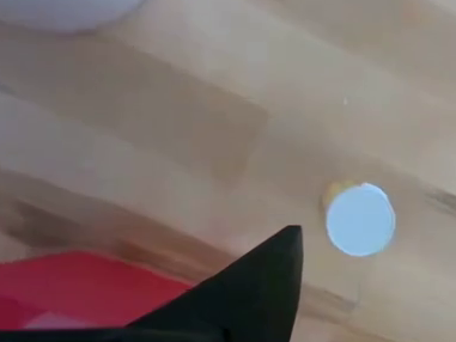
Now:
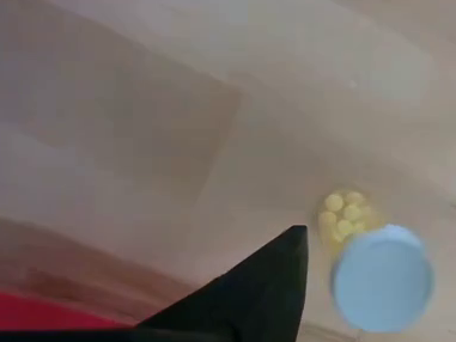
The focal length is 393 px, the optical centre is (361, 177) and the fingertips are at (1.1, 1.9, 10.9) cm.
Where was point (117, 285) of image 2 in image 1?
[178, 253]
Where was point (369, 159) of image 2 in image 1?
[360, 156]
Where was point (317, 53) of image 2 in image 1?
[319, 79]
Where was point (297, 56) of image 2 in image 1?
[304, 82]
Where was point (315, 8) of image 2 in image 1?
[316, 49]
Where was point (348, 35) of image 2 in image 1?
[341, 66]
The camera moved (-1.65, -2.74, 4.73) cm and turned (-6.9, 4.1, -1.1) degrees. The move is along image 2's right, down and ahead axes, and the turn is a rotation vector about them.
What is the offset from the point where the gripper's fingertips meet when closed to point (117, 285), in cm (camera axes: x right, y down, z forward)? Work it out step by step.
In image 1: (178, 253)
Lens distortion: small
With the camera's turn undone = (178, 253) rotated by (6.9, -4.1, 1.1) degrees = (145, 203)
Disparity in y = 203 − 285 = -82 px
Pixels from centre = 203 − 177 = 26 px
Depth = (focal length × move down − pixels from centre × move ahead) ÷ disparity = (393 × (-2.74) − 26 × 4.73) ÷ (-82) = (-1076.82 − 122.98) ÷ (-82) = -1199.8 ÷ (-82) = 14.6 cm
Right of the camera = (x − centre x) × depth ÷ focal length = (117 − 361) × 14.6 ÷ 393 = -9.1 cm
Down from the camera = (y − centre y) × depth ÷ focal length = (285 − 177) × 14.6 ÷ 393 = 4.0 cm
Offset = (right, down, depth) − fingertips = (-9.1, 4.0, 14.6) − (1.1, 1.9, 10.9) = (-10.2, 2.1, 3.7) cm
Would the fingertips close on that exact spot? no
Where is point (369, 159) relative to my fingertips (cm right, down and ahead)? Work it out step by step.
In image 1: (360, 156)
Lens distortion: small
With the camera's turn undone = (360, 156) rotated by (6.9, -4.1, 1.1) degrees = (332, 108)
Disparity in y = 108 − 159 = -51 px
Pixels from centre = 108 − 177 = -69 px
Depth = (focal length × move down − pixels from centre × move ahead) ÷ disparity = (393 × (-2.74) − (-69) × 4.73) ÷ (-51) = (-1076.82 − (-326.37)) ÷ (-51) = -750.45 ÷ (-51) = 14.7 cm
Right of the camera = (x − centre x) × depth ÷ focal length = (369 − 361) × 14.7 ÷ 393 = 0.3 cm
Down from the camera = (y − centre y) × depth ÷ focal length = (159 − 177) × 14.7 ÷ 393 = -0.7 cm
Offset = (right, down, depth) − fingertips = (0.3, -0.7, 14.7) − (1.1, 1.9, 10.9) = (-0.8, -2.6, 3.8) cm
Would the fingertips close on that exact spot? no
